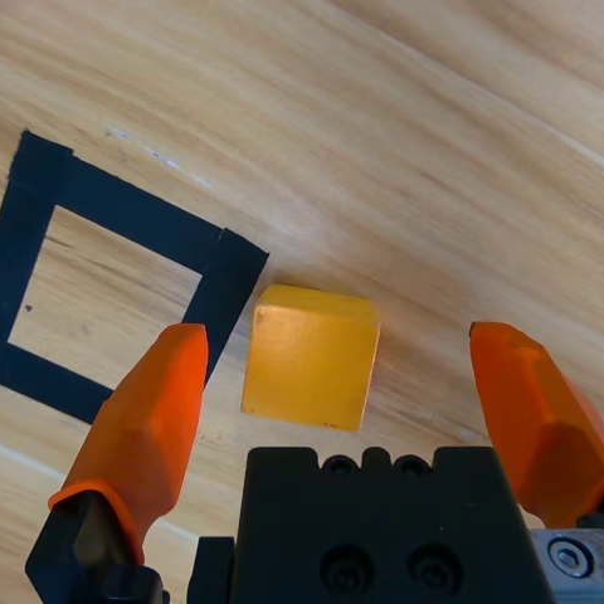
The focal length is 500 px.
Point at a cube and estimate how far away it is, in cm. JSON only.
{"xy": [308, 357], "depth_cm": 15.8}
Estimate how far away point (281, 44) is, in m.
0.172
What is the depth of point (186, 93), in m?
0.177
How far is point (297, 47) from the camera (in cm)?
17.2
